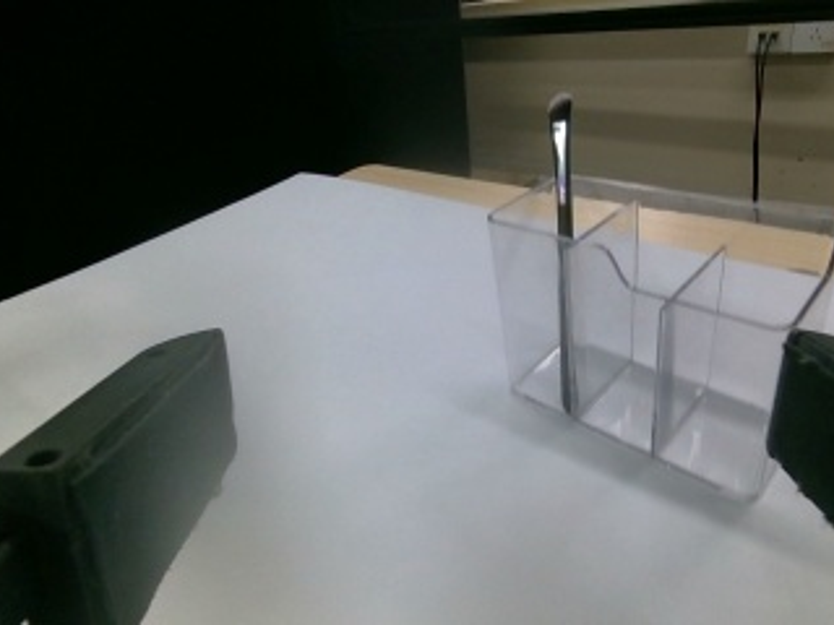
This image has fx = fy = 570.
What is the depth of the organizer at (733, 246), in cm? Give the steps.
True span ≈ 11.3 cm
Edge pixels: (614, 436), (676, 191)
Span in pixels = √((676 − 614)² + (436 − 191)²) = 253 px
Depth = focal length × true span / span in pixels = 570 × 11.3 / 253 = 25.5 cm
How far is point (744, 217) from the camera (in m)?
0.228
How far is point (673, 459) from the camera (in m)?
0.242
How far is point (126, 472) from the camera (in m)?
0.062
